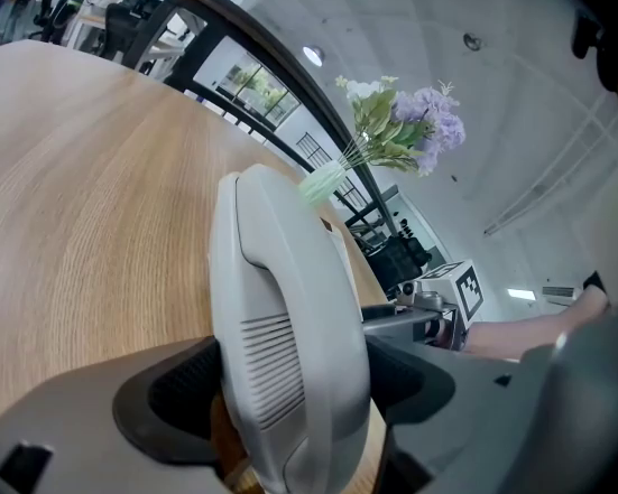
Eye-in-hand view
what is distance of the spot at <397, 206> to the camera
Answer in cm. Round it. 622
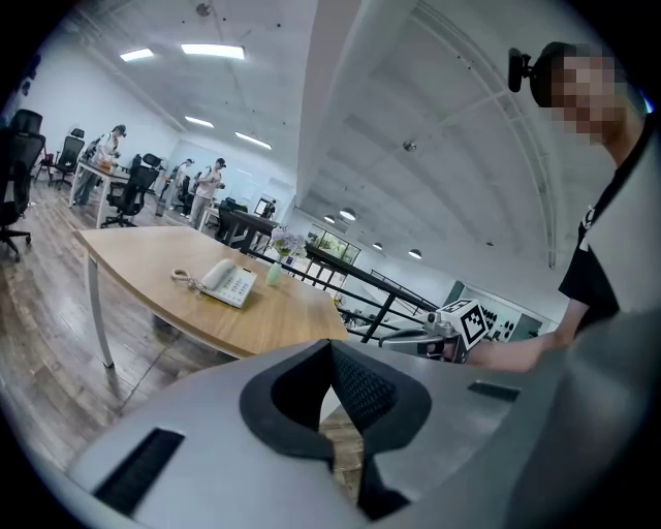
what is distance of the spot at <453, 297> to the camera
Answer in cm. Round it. 522
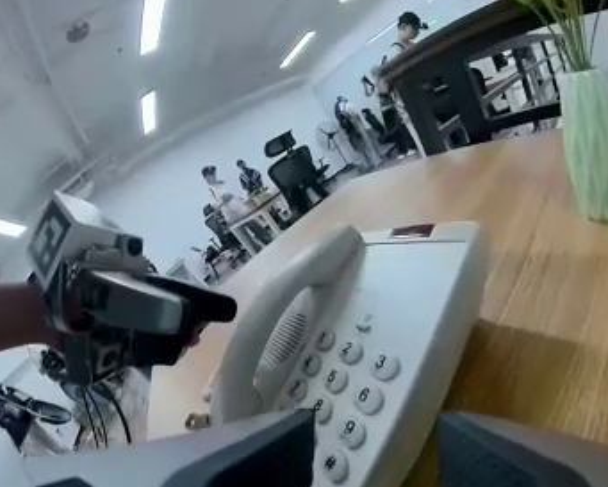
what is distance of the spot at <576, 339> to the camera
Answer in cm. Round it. 10
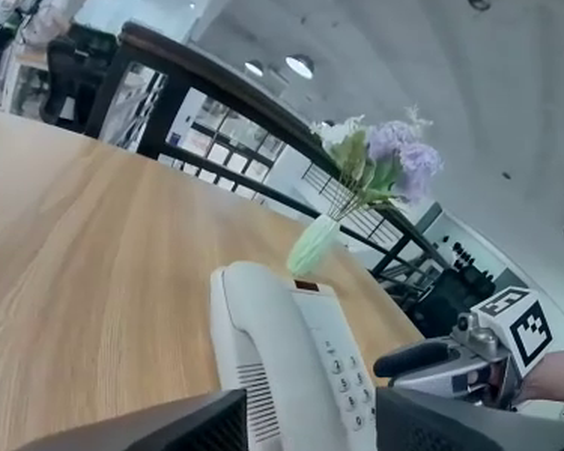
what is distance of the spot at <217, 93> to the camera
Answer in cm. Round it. 57
